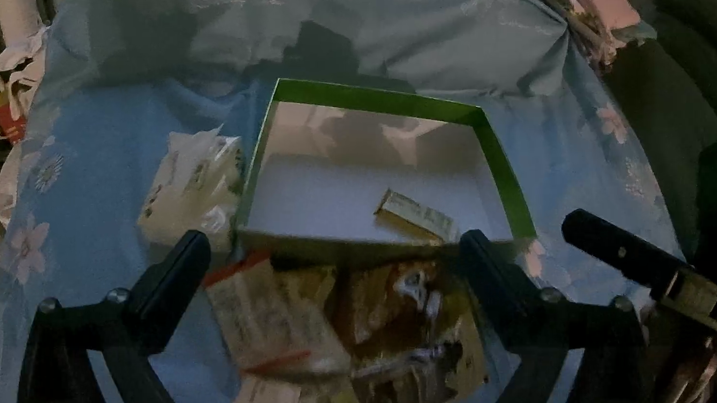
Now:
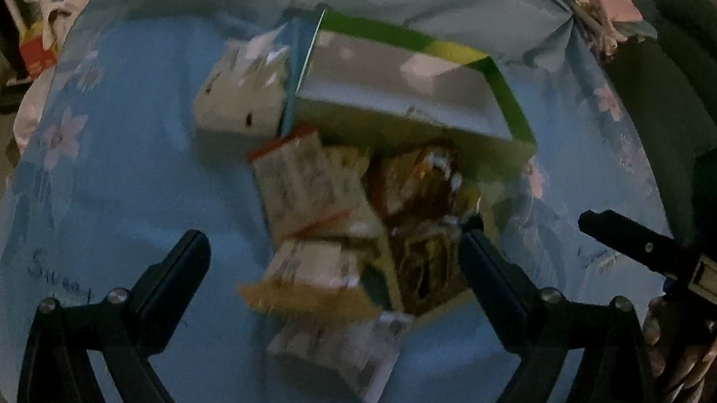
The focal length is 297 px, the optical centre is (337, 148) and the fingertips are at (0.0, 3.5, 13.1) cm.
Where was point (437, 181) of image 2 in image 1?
[410, 307]
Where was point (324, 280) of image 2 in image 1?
out of view
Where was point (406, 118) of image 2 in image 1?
[371, 243]
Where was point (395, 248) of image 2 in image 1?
[359, 389]
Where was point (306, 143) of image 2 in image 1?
[258, 275]
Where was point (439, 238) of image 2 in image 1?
[408, 375]
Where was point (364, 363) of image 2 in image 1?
out of view
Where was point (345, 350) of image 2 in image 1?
out of view
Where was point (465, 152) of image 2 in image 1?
[445, 260]
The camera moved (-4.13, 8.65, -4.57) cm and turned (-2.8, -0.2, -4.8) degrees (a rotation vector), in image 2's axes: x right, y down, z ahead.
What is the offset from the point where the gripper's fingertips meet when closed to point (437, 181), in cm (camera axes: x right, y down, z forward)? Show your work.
Same point in image 1: (410, 307)
Lens distortion: too large to triangulate
Depth by eye ~ 24.1 cm
Right of the camera ~ 8.4 cm
Down from the camera ~ 2.8 cm
From the fingertips = (right, down, depth) - fingertips = (8.4, 2.8, 24.1) - (0.0, 3.5, 13.1) = (8.4, -0.7, 11.0) cm
Would the fingertips close on that exact spot? no
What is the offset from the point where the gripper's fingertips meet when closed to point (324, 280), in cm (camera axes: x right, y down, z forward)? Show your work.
Same point in image 1: out of view, so can't triangulate
Depth by eye ~ 15.8 cm
Right of the camera ~ -0.8 cm
Down from the camera ~ 7.6 cm
From the fingertips = (right, down, depth) - fingertips = (-0.8, 7.6, 15.8) - (0.0, 3.5, 13.1) = (-0.8, 4.1, 2.7) cm
Would the fingertips close on that exact spot? no
